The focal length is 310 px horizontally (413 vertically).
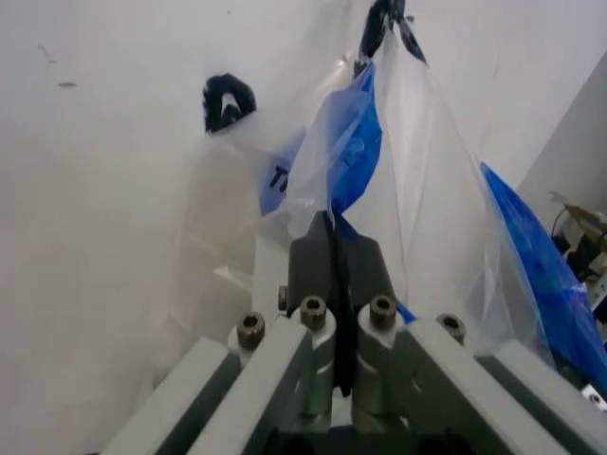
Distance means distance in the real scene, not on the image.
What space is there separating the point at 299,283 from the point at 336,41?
12.12 inches

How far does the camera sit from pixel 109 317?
36.3cm

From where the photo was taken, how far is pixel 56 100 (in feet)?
0.858

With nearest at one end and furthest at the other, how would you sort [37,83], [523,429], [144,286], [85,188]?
[523,429] → [37,83] → [85,188] → [144,286]

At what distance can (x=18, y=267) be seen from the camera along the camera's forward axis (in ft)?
0.983

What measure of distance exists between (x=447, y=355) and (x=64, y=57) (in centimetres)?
32.2

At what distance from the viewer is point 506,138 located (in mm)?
552

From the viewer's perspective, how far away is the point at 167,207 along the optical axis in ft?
1.120

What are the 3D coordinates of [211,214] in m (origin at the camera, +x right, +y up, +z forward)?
(-0.110, 0.013, 0.367)

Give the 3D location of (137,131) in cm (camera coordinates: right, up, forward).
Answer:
(-16.2, 7.1, 29.9)

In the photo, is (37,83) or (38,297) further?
(38,297)

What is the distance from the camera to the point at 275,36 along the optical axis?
0.318 metres

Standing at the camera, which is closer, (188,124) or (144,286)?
(188,124)

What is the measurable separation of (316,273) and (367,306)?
0.019 m

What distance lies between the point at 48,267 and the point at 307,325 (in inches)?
13.65

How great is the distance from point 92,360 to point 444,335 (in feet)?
1.424

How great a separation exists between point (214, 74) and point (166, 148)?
0.076 m

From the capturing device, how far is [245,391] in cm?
6.3

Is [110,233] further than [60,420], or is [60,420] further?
[60,420]

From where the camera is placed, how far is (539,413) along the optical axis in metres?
0.062

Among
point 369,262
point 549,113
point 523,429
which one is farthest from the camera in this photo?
point 549,113

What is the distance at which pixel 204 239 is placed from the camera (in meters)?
0.377

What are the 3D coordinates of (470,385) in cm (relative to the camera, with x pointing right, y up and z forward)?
(3.4, -2.4, 6.2)
